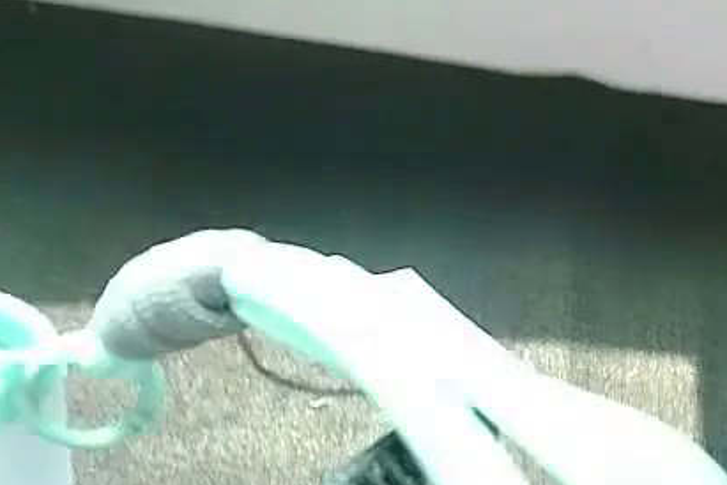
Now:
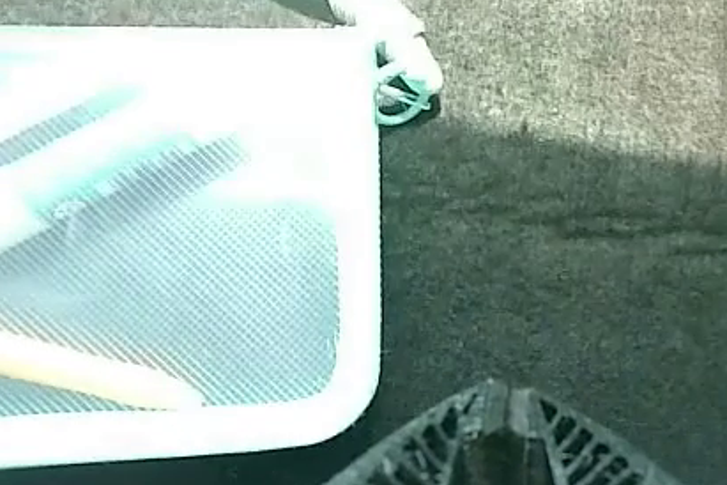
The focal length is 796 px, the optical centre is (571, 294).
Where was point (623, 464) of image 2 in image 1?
on the gripper
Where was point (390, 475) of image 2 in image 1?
on the gripper
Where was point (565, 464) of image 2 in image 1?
on the gripper
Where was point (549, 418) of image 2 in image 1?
on the gripper
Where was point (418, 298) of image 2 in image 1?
out of view
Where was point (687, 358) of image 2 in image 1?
out of view
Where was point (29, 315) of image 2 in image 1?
out of view
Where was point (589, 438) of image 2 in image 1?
on the gripper
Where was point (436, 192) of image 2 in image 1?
out of view
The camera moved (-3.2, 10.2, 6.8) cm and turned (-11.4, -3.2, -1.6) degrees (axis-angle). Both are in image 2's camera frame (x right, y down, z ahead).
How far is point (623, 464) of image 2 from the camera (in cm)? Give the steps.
Same point in image 1: it moves with the camera, so can't triangulate
Depth by eye ≈ 11.1 cm
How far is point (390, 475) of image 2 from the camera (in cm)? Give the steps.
Same point in image 1: it moves with the camera, so can't triangulate
Depth by eye ≈ 10.7 cm
